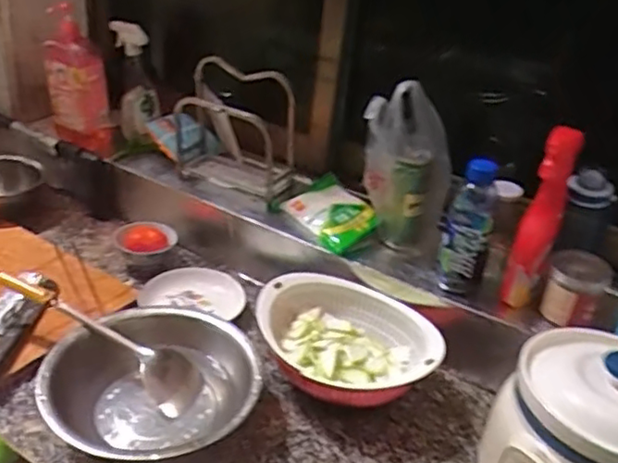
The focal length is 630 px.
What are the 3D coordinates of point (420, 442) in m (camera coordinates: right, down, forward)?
(0.153, 0.289, 0.871)

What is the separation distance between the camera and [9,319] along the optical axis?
0.956 meters

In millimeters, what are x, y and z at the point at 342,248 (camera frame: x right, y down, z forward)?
(56, 28, 1045)

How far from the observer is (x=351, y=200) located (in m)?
1.102

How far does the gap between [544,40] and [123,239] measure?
4.525 feet

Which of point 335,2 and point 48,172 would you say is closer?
point 335,2

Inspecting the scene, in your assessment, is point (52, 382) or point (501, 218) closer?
point (52, 382)

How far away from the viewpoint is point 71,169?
1280 millimetres

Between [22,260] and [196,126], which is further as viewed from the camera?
[196,126]

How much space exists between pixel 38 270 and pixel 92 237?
0.163m

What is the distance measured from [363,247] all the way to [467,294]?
0.188 metres

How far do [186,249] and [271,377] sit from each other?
0.366m

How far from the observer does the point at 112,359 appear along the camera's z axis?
868 millimetres

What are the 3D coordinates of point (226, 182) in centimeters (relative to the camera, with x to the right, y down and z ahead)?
(-15.3, -9.0, 117.4)

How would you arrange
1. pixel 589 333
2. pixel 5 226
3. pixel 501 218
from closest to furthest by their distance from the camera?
pixel 589 333, pixel 501 218, pixel 5 226

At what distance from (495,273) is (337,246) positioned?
255 millimetres

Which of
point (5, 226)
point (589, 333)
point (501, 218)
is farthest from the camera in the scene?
point (5, 226)

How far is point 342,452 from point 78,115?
0.827 m

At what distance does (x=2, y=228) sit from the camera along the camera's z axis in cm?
117.4

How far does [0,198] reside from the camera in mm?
1221

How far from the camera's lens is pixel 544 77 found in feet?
6.913

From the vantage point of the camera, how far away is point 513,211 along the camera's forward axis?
94.5 centimetres

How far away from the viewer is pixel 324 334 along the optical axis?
0.947 metres
